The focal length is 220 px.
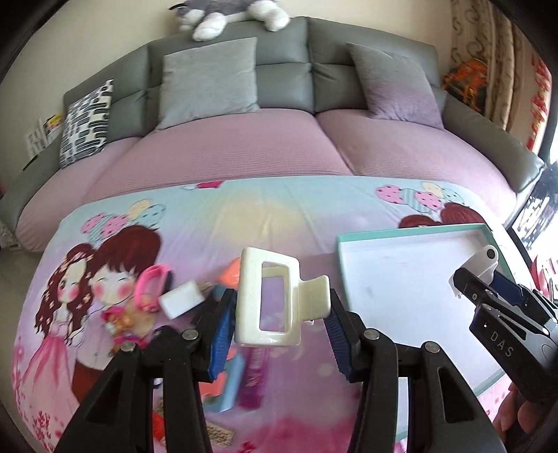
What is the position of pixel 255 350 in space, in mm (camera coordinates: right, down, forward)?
(-21, 106, 186)

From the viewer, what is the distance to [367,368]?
2.49 inches

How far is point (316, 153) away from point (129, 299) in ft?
1.53

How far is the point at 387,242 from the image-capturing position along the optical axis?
0.830ft

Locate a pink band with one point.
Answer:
[150, 286]

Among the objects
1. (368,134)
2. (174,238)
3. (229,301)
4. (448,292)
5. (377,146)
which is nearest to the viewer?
(229,301)

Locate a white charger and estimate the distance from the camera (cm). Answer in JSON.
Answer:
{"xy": [181, 300], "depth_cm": 19.5}

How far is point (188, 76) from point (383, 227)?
82.4 cm

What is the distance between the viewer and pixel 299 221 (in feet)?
0.98

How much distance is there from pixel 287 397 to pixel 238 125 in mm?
656

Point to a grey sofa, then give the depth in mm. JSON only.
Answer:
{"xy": [279, 70], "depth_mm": 691}

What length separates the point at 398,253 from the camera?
0.25 metres

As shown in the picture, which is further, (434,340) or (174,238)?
(174,238)

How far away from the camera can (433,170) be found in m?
0.42

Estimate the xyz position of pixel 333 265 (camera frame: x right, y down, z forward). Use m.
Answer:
(0.067, 0.030, 0.252)

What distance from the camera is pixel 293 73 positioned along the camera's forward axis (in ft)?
2.30

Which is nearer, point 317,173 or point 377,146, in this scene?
point 317,173

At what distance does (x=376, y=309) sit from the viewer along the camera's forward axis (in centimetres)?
20.8

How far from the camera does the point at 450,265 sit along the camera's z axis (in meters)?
0.23

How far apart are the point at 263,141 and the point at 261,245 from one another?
1.099 feet
